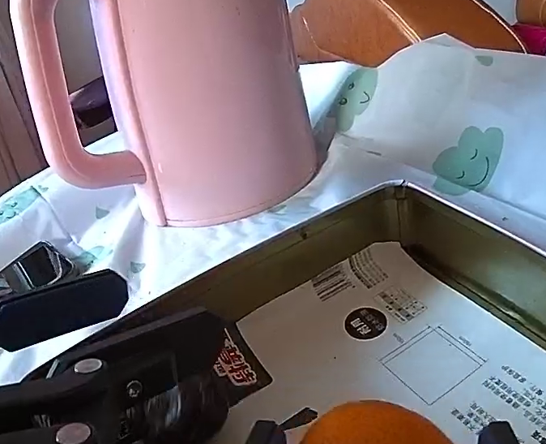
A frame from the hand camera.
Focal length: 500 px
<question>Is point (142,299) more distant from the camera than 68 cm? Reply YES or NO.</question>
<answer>NO.</answer>
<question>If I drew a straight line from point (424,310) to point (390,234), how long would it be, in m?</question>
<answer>Around 0.046 m.</answer>
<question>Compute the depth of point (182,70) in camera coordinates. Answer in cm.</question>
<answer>Around 29.3 cm.</answer>
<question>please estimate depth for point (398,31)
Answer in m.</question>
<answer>Around 1.129 m.</answer>
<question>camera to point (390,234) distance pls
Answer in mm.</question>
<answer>Around 248 mm.</answer>
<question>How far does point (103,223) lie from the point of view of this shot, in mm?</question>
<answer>Around 383 mm.</answer>
